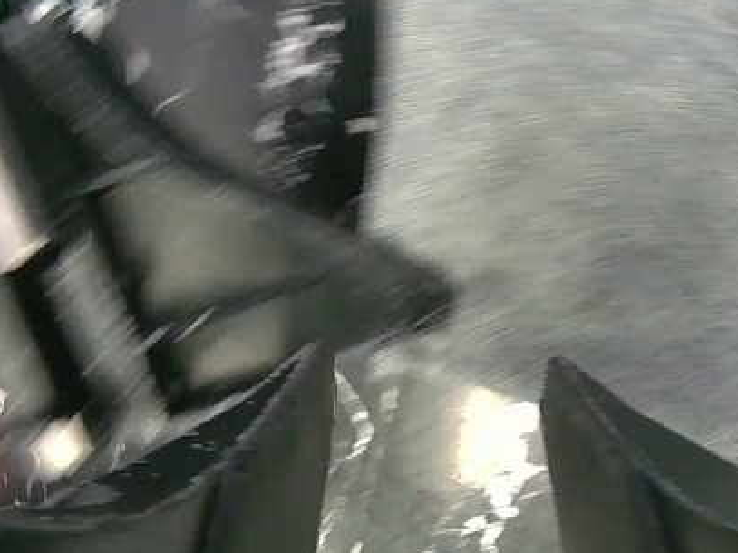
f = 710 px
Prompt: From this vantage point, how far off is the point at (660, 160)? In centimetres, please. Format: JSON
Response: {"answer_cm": 17}

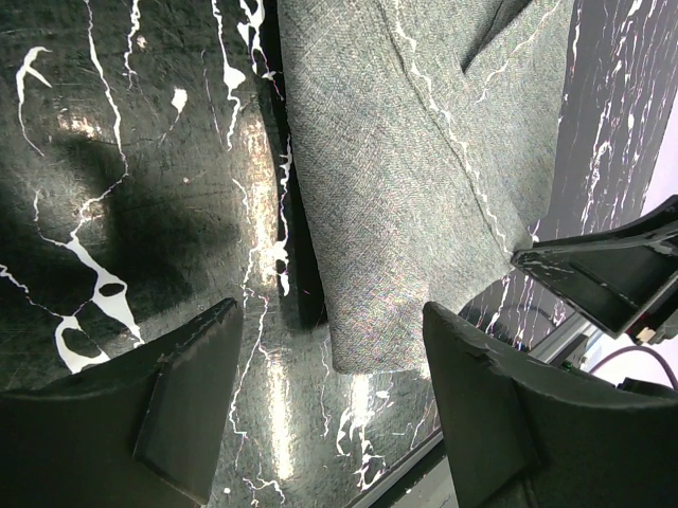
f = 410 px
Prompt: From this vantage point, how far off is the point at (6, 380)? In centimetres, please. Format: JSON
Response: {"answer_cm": 12}

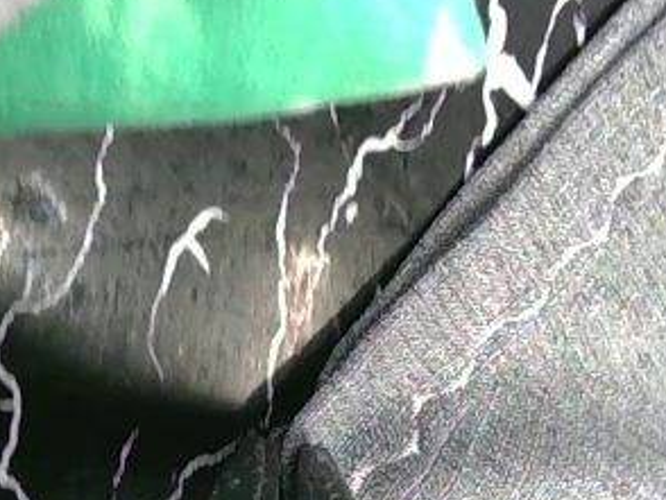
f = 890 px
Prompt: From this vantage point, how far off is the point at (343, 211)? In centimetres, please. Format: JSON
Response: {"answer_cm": 15}

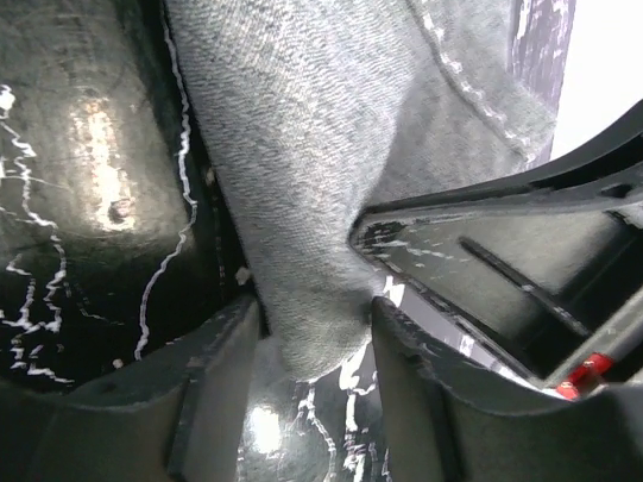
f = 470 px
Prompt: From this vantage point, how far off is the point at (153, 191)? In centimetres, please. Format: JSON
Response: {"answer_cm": 11}

